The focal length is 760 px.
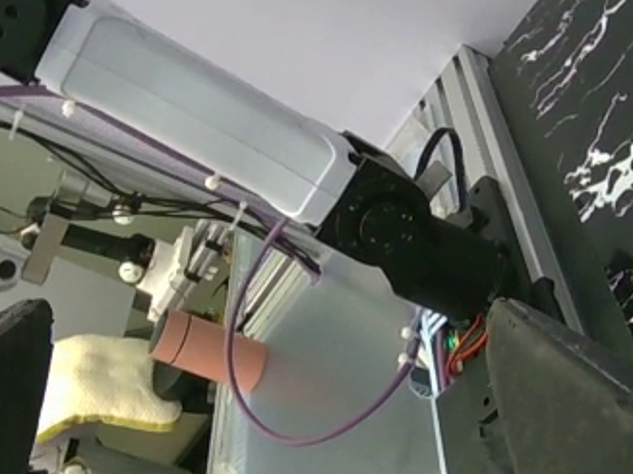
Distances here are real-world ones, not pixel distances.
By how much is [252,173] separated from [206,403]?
6.493ft

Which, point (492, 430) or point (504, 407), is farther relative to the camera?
point (492, 430)

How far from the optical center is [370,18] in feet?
2.455

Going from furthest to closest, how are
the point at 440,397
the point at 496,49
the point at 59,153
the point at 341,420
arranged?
the point at 59,153, the point at 496,49, the point at 341,420, the point at 440,397

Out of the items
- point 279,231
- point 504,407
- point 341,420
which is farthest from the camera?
point 279,231

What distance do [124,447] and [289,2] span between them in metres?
1.987

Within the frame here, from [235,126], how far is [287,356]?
0.468 meters

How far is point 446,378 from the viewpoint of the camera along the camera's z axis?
56.1 centimetres

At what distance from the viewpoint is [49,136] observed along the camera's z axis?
809 millimetres

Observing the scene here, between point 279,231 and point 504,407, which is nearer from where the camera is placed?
point 504,407

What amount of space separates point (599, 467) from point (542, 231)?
449 mm

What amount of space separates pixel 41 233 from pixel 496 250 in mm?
593

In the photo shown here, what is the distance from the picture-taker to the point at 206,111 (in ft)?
1.452

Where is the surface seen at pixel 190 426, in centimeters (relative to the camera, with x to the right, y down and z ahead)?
(-39.8, 59.5, 238.2)

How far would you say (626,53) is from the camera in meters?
0.521

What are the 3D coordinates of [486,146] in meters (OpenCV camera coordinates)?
(0.142, -0.077, 0.642)

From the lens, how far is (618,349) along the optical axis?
0.426 metres

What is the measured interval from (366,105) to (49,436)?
5.908 ft

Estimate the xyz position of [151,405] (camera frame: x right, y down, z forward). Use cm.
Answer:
(-49.4, 50.2, 225.6)

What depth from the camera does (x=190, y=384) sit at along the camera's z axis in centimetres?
225.1

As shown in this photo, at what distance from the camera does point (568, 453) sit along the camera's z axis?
11.0 cm

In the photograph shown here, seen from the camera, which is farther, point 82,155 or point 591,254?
point 82,155

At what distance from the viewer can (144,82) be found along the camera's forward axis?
428 millimetres
